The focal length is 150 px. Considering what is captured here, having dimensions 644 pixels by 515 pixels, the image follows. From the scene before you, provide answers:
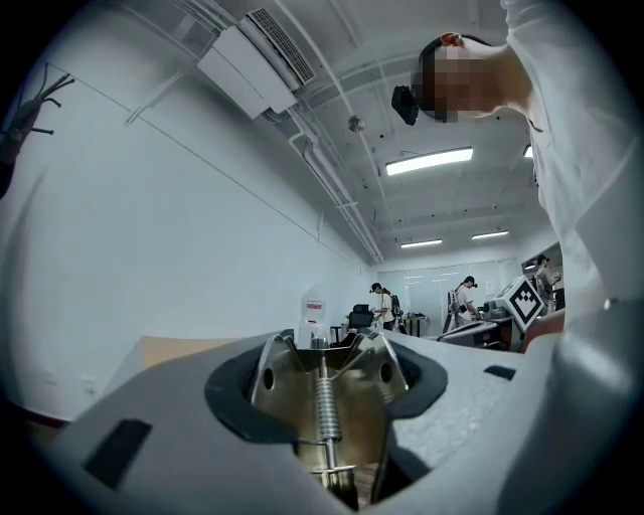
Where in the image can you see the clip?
[325, 393]

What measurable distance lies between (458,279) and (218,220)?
639.9 centimetres

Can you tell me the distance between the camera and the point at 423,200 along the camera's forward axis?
3727 millimetres

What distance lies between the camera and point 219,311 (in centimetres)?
105.2

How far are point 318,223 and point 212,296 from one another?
2051 mm

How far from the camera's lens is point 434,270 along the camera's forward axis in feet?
15.442

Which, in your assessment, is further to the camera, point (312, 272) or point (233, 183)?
point (312, 272)

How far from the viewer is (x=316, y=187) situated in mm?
2783

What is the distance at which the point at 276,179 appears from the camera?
1.830m

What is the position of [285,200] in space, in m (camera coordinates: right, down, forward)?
(-0.534, -0.752, 1.961)

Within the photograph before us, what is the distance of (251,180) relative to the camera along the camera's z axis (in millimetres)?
1468

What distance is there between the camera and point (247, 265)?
4.432ft

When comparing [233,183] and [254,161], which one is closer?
[233,183]

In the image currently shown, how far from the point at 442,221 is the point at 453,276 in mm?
1924

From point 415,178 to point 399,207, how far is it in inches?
47.59

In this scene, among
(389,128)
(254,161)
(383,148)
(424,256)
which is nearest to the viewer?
(254,161)

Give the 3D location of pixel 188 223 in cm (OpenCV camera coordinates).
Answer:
(-102.0, -24.2, 90.5)

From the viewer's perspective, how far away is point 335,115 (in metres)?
1.830
